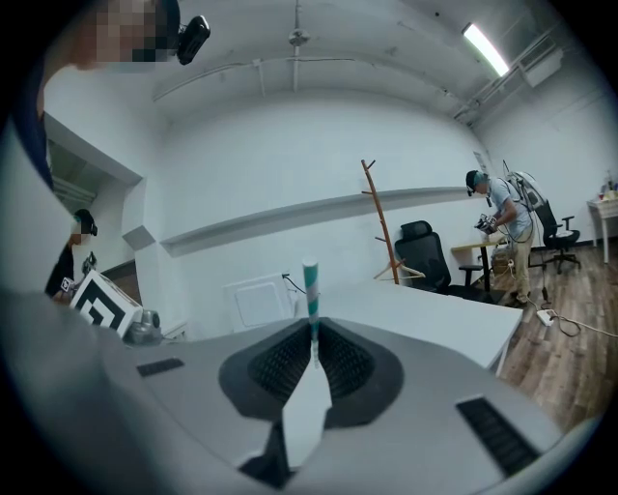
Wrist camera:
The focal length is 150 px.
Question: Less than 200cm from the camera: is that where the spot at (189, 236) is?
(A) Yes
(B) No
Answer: (A)

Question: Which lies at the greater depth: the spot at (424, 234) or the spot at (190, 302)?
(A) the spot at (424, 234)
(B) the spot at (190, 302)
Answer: (A)

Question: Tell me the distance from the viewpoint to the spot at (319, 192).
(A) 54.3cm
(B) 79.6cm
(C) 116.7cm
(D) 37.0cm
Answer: (C)

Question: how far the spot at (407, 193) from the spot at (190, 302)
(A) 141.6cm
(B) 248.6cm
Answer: (B)

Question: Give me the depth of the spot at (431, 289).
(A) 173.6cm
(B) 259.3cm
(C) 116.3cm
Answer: (C)

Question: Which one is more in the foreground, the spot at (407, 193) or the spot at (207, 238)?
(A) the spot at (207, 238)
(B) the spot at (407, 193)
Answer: (A)

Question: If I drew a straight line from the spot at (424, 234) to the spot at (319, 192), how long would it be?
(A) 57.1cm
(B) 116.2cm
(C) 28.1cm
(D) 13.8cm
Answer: (B)

